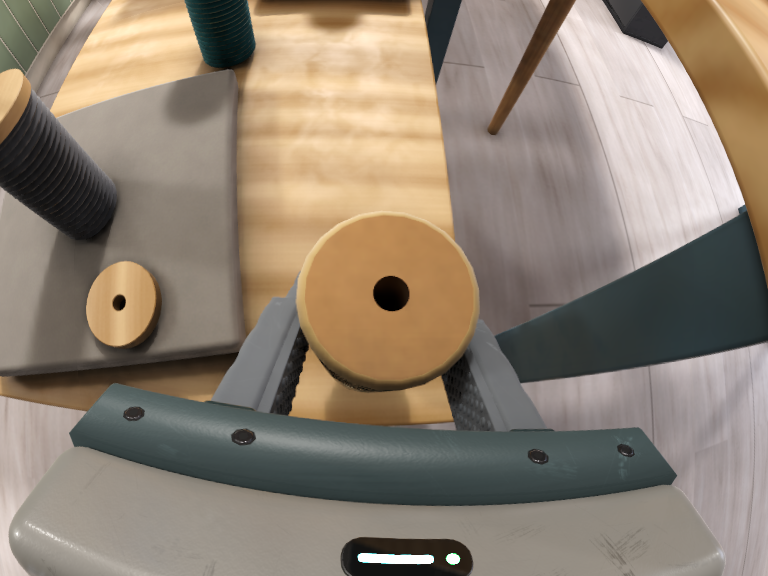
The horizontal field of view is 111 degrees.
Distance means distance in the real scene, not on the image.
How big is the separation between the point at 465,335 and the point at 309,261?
0.053 m

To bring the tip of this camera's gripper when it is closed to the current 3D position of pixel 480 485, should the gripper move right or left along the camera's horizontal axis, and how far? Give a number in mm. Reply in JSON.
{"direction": "right", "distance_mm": 22}

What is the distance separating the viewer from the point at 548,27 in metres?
0.629

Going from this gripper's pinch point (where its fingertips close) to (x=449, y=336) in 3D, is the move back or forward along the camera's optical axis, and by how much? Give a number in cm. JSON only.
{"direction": "back", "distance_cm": 9.1}

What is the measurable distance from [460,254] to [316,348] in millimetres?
54

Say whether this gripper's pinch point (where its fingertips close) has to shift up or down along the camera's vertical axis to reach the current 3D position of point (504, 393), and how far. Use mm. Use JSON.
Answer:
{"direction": "down", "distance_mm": 27}

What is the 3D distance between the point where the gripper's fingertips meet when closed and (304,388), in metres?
0.100

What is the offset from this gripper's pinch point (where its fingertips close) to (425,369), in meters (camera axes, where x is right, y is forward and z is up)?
(0.017, -0.095, -0.020)

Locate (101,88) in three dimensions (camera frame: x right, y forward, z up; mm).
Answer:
(-312, 318, 220)

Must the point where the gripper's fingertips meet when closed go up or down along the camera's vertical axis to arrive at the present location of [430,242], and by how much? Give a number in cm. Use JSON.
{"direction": "up", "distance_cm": 1.9}

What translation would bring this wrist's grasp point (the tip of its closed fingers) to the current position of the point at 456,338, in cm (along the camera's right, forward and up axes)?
(2.7, -9.1, -1.1)

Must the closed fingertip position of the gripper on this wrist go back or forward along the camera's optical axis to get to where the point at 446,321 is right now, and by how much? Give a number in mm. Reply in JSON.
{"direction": "back", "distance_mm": 90}

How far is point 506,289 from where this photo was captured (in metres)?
0.891

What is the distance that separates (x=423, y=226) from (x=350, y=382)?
0.054 m

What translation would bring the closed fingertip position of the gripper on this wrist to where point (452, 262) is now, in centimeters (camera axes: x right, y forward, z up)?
(2.6, -8.5, 1.2)

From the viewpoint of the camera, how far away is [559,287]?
2.979 feet

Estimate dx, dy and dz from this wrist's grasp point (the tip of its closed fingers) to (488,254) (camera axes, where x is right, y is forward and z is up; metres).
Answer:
(0.252, 0.702, 0.083)

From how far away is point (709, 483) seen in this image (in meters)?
0.800

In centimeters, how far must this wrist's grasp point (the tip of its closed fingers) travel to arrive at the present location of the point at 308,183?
14.4

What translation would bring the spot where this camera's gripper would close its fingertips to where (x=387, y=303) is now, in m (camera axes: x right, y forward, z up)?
(0.006, -0.055, -0.002)
